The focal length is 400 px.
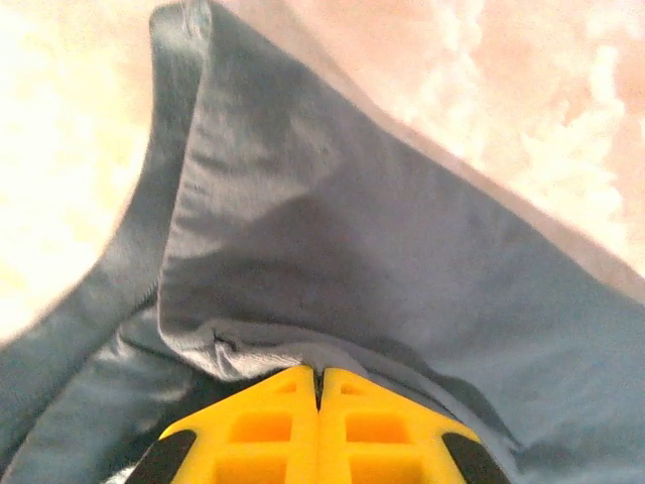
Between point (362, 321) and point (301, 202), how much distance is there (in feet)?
0.19

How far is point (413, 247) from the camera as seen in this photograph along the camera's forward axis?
0.560 ft

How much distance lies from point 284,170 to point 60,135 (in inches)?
3.20

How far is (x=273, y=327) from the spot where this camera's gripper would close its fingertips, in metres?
0.07

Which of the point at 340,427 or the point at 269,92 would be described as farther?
the point at 269,92

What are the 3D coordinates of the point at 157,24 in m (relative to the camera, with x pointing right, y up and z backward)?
(-0.056, 0.078, -0.139)

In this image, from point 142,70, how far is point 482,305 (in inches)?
6.83

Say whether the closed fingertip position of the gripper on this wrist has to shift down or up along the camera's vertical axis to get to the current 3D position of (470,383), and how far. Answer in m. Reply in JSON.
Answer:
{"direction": "down", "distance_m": 0.032}

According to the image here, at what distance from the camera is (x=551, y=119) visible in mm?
183

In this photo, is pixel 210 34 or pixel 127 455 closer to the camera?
pixel 210 34

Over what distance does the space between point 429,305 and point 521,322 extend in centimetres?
5.1

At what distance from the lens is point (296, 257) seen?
0.521 feet

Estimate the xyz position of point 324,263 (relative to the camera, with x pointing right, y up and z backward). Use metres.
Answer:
(0.003, -0.007, -0.162)

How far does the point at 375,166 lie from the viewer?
15.9cm

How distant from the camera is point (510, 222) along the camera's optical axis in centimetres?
18.2

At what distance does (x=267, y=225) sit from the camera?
0.494 feet

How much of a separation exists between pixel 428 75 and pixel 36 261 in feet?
0.57

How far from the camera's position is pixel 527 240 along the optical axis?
186 mm

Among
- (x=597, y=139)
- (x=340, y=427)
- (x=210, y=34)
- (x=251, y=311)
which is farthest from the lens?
(x=597, y=139)

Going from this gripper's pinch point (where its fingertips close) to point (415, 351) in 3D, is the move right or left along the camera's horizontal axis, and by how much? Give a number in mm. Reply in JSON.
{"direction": "right", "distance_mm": 45}

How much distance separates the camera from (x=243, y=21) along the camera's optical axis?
0.14 metres

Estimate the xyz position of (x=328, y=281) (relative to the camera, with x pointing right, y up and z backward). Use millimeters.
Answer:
(5, -15, -165)

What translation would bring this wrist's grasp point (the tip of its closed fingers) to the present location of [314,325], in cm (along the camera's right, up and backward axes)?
(-0.1, 0.1, -7.2)

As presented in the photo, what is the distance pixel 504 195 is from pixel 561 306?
6.4 centimetres

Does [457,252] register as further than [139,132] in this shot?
Yes

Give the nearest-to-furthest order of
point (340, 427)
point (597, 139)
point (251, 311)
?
1. point (340, 427)
2. point (251, 311)
3. point (597, 139)

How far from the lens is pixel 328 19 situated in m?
0.15
